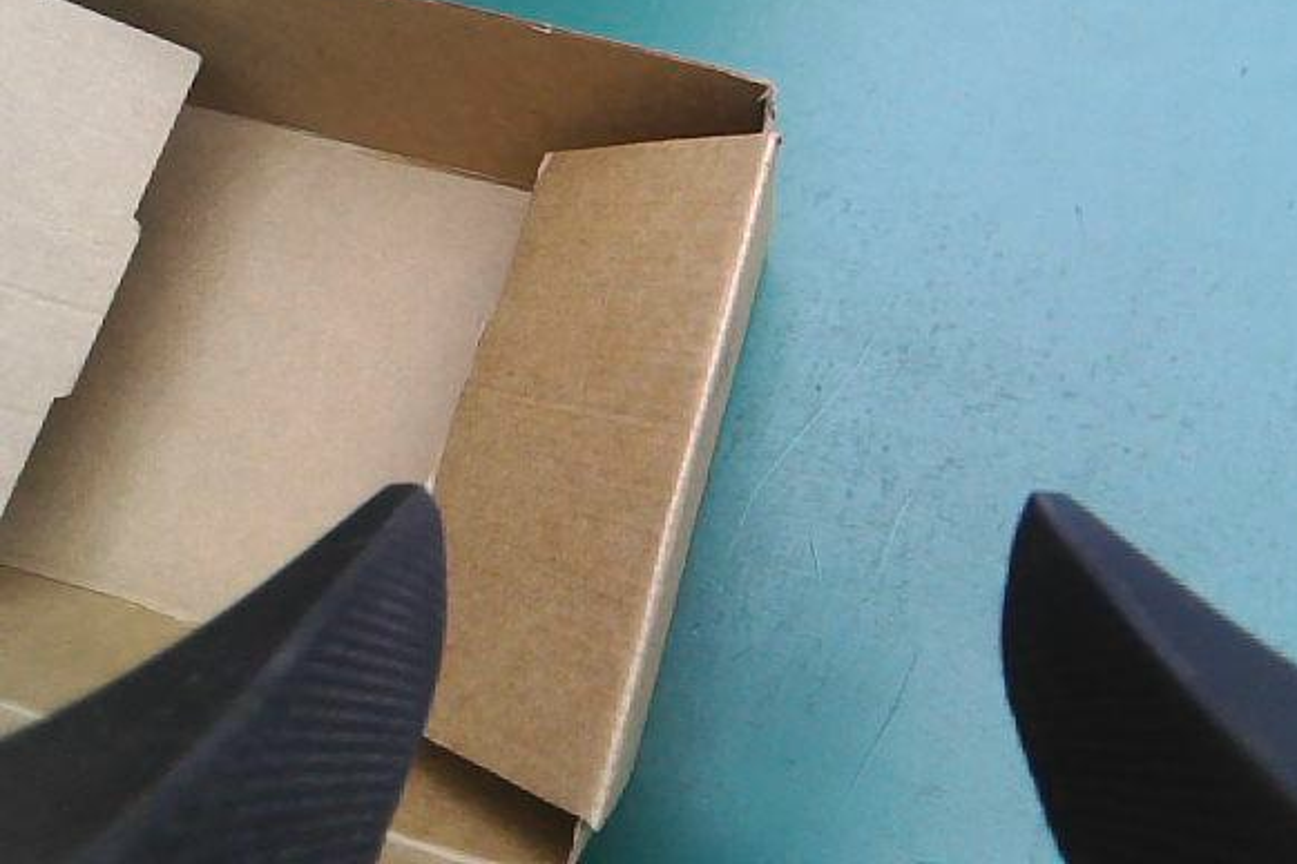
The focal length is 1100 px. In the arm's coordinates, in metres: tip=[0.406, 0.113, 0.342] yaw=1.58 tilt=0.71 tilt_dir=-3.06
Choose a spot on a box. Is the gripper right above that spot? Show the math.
Box: at (394, 173)
Where the gripper would land: (751, 642)
Error right in the picture ≈ -0.139 m
Error up in the picture ≈ 0.169 m
Picture right, in the arm's axes = (cos(yaw), sin(yaw)) = (cos(1.58), sin(1.58)) = (-0.009, 1.000)
Picture up, in the arm's axes = (-sin(yaw), cos(yaw)) = (-1.000, -0.009)
Move = error right × picture right + error up × picture up = -0.139 × (-0.009, 1.000) + 0.169 × (-1.000, -0.009) = (-0.168, -0.141) m
New position = tip + move = (0.406, 0.113) + (-0.168, -0.141) = (0.238, -0.028) m
Distance to move = √((-0.168)² + (-0.141)²) = 0.219 m
Lined up (within 0.02 m)? 0.219 ≥ 0.02, so no
